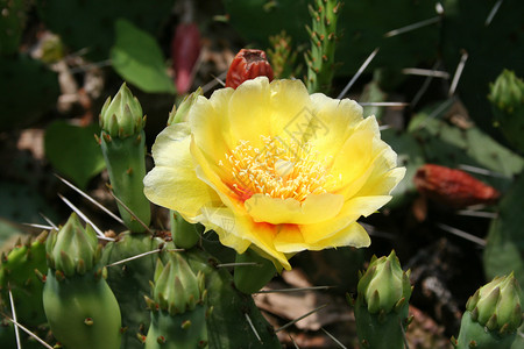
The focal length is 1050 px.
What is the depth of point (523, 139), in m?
0.391
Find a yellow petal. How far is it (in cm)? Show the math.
Position in the image: (294, 208)
Opposite edges: (246, 209), (341, 206)
Span in the image = √((341 - 246)² + (209 - 206)²) = 95 px
True span ≈ 2.5 cm
Depth = focal length × true span / span in the image = 1050 × 2.5 / 95 = 27.6 cm
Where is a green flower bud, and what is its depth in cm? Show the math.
Position in the image: (384, 285)
Opposite edges: (377, 312), (391, 251)
Span in the image = √((391 - 377)² + (312 - 251)²) = 63 px
True span ≈ 1.7 cm
Depth = focal length × true span / span in the image = 1050 × 1.7 / 63 = 28.3 cm
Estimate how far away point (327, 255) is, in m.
0.417
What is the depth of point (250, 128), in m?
0.301
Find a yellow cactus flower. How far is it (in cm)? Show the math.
Position in the image: (275, 168)
Opposite edges: (154, 158), (401, 177)
Span in the image = √((401 - 154)² + (177 - 158)²) = 248 px
True span ≈ 6.9 cm
Depth = focal length × true span / span in the image = 1050 × 6.9 / 248 = 29.2 cm
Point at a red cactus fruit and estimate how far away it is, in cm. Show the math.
Position in the image: (453, 186)
Opposite edges: (415, 177), (497, 198)
Span in the image = √((497 - 415)² + (198 - 177)²) = 85 px
True span ≈ 3.4 cm
Depth = focal length × true span / span in the image = 1050 × 3.4 / 85 = 42.0 cm
